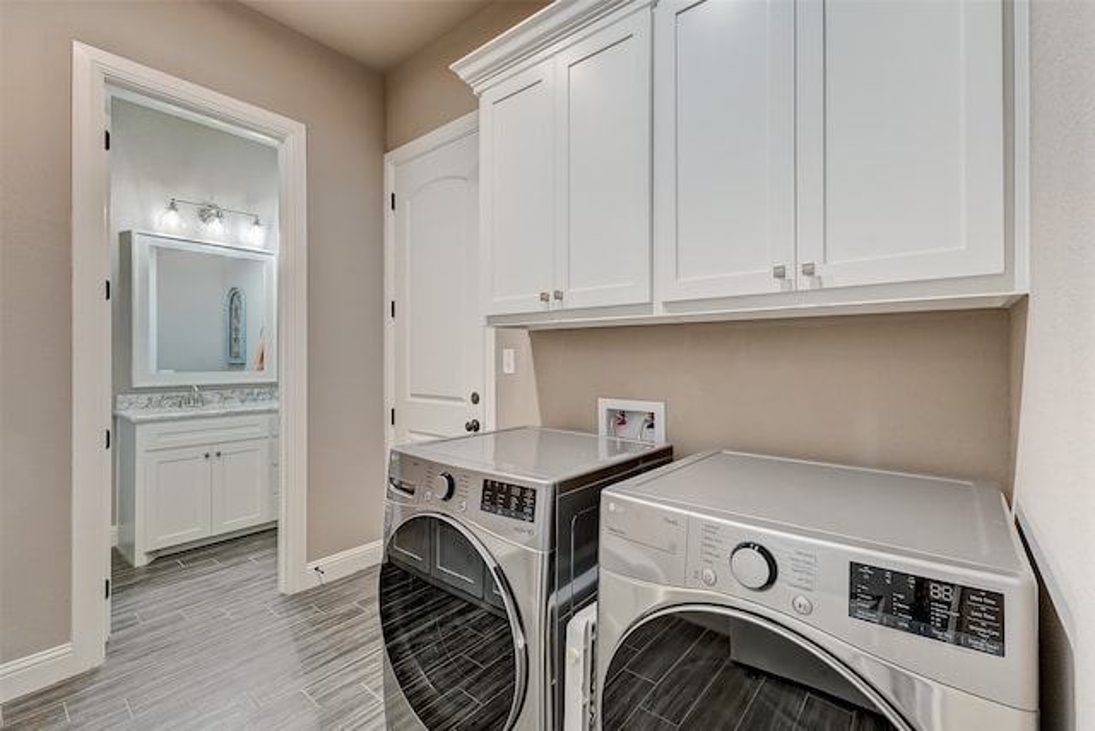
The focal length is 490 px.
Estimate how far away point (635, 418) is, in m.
1.806
